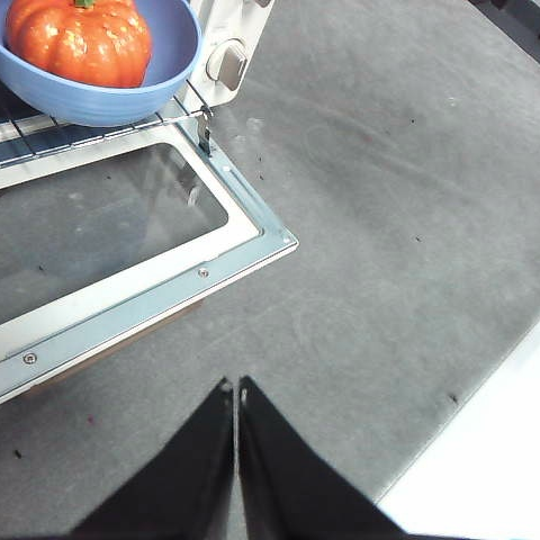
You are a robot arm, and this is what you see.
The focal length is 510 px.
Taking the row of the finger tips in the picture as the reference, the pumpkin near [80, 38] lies above it.
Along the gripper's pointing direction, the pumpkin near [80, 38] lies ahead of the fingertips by 0.217 metres.
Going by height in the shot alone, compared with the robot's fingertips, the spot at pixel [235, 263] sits higher.
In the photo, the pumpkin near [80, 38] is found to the left of the gripper.
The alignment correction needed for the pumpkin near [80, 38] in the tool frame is 0.091 metres left and 0.093 metres up.
